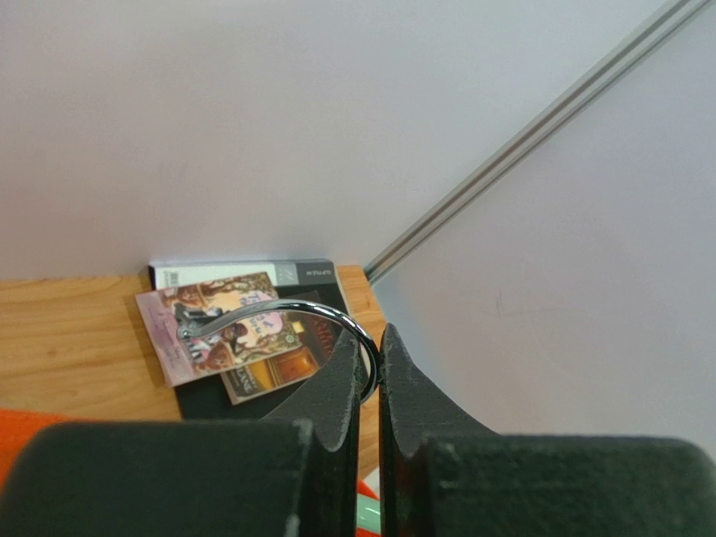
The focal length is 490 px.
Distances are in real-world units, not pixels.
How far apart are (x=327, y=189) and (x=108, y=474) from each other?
656 millimetres

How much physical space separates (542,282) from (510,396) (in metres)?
0.202

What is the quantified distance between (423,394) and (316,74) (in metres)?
0.446

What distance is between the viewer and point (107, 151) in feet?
1.512

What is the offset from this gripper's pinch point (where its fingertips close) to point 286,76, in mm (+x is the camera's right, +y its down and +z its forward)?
(-73, -204, 318)

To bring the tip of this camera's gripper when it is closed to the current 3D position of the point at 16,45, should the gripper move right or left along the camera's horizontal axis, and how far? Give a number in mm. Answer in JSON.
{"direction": "left", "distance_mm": 244}

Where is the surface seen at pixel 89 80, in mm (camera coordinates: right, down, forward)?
(-213, -149, 391)

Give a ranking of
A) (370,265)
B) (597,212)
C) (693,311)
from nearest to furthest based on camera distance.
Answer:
1. (693,311)
2. (597,212)
3. (370,265)

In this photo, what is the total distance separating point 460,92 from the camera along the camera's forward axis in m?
0.595

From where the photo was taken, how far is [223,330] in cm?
66.0

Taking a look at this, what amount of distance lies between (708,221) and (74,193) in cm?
73.6

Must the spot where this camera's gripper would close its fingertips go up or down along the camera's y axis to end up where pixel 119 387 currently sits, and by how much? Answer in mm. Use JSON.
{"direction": "down", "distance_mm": 120}

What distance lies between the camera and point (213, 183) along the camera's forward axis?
566 millimetres

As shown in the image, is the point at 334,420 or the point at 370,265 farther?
the point at 370,265

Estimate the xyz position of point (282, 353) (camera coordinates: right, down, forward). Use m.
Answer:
(-0.109, 0.124, 0.705)

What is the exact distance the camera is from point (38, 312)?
0.569 metres

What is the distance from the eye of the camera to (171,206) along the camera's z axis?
571 millimetres

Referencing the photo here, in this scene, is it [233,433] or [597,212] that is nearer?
[233,433]

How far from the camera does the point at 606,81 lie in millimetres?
665

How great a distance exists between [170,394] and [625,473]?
646 mm

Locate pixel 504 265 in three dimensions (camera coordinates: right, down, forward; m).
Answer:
(0.245, -0.005, 0.799)

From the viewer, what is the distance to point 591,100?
689 mm

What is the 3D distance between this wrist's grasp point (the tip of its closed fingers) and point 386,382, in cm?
5.2

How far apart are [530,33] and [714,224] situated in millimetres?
333

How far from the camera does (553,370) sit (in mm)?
746

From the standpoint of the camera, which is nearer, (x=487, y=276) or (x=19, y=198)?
(x=19, y=198)

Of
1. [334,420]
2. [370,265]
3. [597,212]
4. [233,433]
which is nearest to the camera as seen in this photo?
[233,433]
